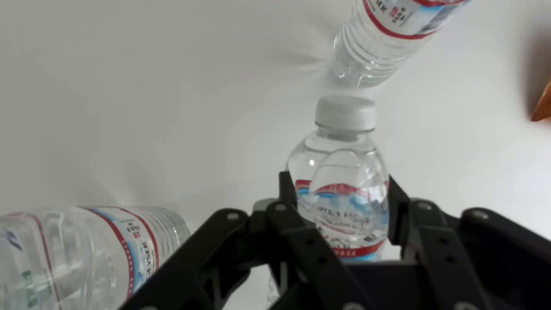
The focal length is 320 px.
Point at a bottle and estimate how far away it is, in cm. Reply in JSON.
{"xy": [83, 253], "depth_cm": 12.9}
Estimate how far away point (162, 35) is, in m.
0.301
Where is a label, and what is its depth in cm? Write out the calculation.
Pixel: (347, 212)
Opposite edges: (307, 219), (387, 223)
Span in the image = √((387 − 307)² + (223 − 219)²) = 80 px
Real span ≈ 3.6 cm
Distance = focal length × real span / span in the image = 320 × 3.6 / 80 = 14.4 cm
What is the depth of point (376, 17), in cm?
20.3
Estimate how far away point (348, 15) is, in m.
0.317
